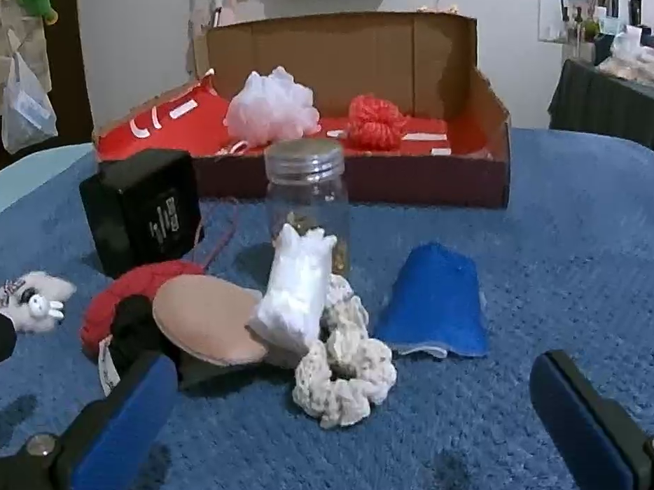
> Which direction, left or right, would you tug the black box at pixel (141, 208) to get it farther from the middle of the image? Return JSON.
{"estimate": "left"}
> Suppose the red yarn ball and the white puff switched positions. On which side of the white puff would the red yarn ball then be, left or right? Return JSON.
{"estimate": "right"}
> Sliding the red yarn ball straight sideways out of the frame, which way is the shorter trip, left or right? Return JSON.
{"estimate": "left"}
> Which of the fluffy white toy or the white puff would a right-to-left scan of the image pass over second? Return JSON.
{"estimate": "the fluffy white toy"}
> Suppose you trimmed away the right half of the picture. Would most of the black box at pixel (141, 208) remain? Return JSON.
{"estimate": "yes"}
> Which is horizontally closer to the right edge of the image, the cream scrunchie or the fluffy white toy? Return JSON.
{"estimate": "the cream scrunchie"}
